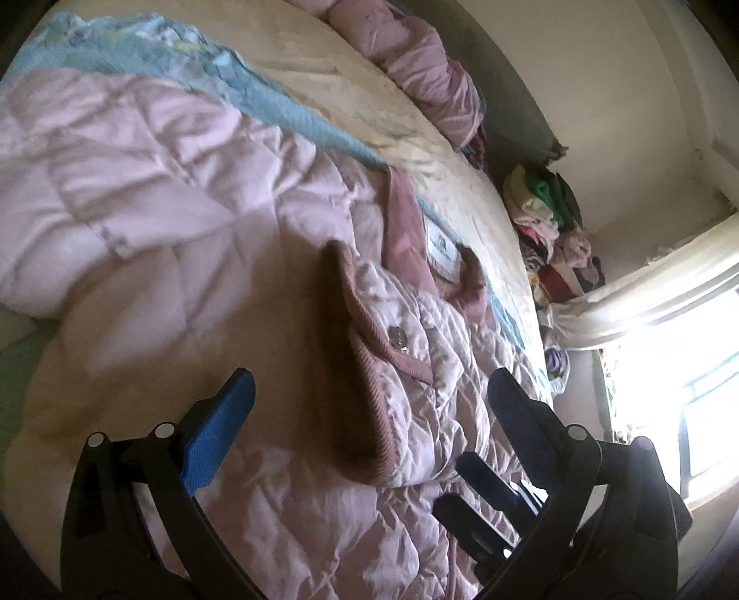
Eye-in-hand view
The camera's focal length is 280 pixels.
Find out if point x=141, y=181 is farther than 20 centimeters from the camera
No.
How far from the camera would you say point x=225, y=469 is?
9.3 centimeters.
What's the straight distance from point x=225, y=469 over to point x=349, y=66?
84.7 centimeters.
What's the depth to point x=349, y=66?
58.3 centimeters.
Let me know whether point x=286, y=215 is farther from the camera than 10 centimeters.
Yes.
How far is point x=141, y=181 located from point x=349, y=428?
17.4 centimeters.
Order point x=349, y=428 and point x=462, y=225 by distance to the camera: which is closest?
Point x=349, y=428.
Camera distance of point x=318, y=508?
10.9 centimeters.
